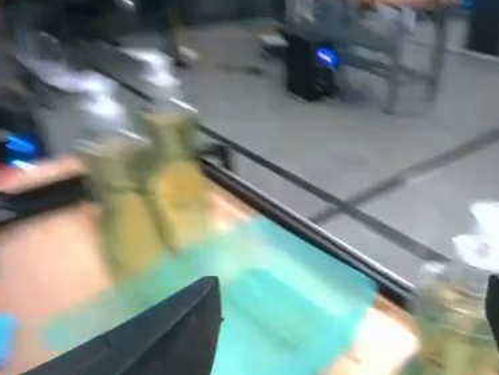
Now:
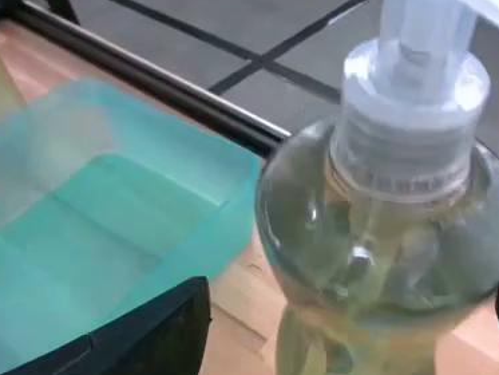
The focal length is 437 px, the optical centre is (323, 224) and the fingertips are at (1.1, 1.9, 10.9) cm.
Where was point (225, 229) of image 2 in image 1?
[337, 330]
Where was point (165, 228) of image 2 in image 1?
[294, 324]
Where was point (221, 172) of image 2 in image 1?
[336, 287]
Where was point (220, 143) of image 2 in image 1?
[340, 268]
